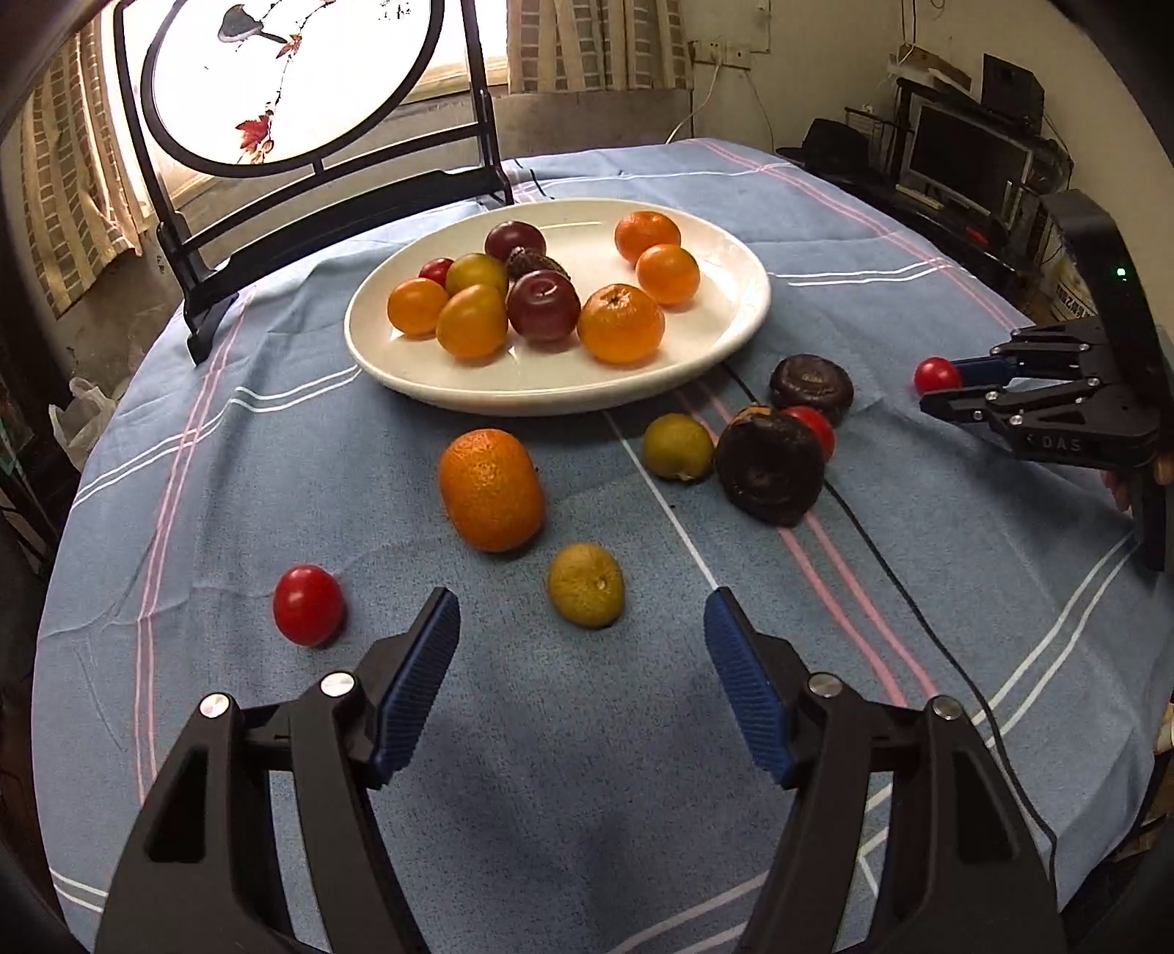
Q1. Which item is narrower across in real life, the wrinkled dark-brown fruit @ <768, 459> or the small red tomato @ <307, 597>?
A1. small red tomato

Q2. Would you say the orange fruit @ <491, 492> is wider than 6 centimeters? True or false?
A2. false

Q3. With the orange fruit @ <491, 492> as the goal, is the required motion of the wrinkled dark-brown fruit @ <768, 459> to the left or to the right in the image?
A3. left

Q4. If the small red tomato @ <307, 597> were picked up and set down at the wrinkled dark-brown fruit @ <768, 459>, which way would it have moved across the image: left or right?
A4. right

